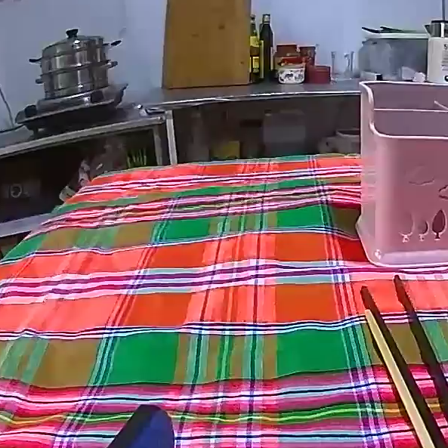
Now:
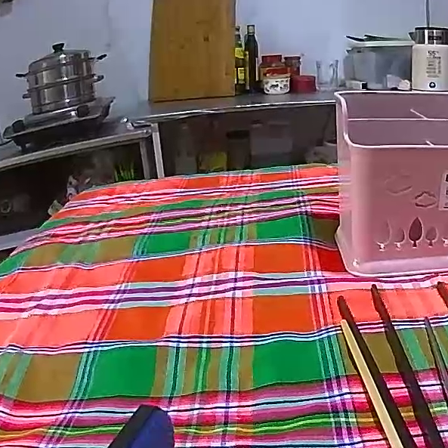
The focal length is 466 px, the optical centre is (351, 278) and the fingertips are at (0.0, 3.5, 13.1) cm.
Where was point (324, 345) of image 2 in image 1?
[348, 335]
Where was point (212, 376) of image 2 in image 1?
[236, 364]
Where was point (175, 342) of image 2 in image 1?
[197, 329]
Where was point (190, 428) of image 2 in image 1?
[214, 417]
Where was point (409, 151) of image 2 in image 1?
[434, 143]
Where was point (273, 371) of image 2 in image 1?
[298, 360]
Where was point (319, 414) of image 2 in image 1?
[346, 404]
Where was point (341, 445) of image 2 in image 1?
[369, 435]
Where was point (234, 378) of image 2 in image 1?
[258, 367]
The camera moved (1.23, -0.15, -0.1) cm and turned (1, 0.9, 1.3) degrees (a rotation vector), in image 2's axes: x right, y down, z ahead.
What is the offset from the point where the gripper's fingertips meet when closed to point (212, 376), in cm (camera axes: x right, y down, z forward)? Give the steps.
Same point in image 1: (236, 364)
Lens distortion: too large to triangulate
Depth ≈ 27.4 cm
Right of the camera ≈ -8.5 cm
Down from the camera ≈ 6.0 cm
From the fingertips = (right, down, depth) − fingertips = (-8.5, 6.0, 27.4) − (0.0, 3.5, 13.1) = (-8.5, 2.5, 14.3) cm
Between the fingers? no
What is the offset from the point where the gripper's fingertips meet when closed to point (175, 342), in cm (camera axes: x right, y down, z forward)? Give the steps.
Same point in image 1: (197, 329)
Lens distortion: too large to triangulate
Depth ≈ 30.0 cm
Right of the camera ≈ -12.0 cm
Down from the camera ≈ 4.3 cm
From the fingertips = (right, down, depth) − fingertips = (-12.0, 4.3, 30.0) − (0.0, 3.5, 13.1) = (-12.0, 0.8, 16.9) cm
Between the fingers? no
